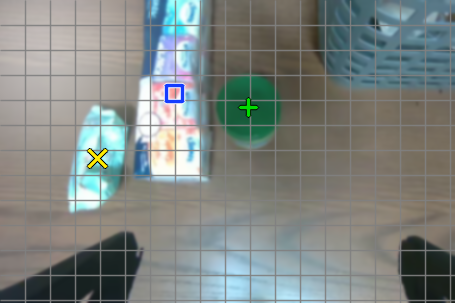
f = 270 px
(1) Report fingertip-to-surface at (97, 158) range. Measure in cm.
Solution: 28.9 cm
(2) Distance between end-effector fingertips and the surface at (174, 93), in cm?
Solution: 25.0 cm
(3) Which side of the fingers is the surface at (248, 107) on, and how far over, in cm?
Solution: Left 2.0 cm
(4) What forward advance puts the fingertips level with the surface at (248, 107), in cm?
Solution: 19.7 cm
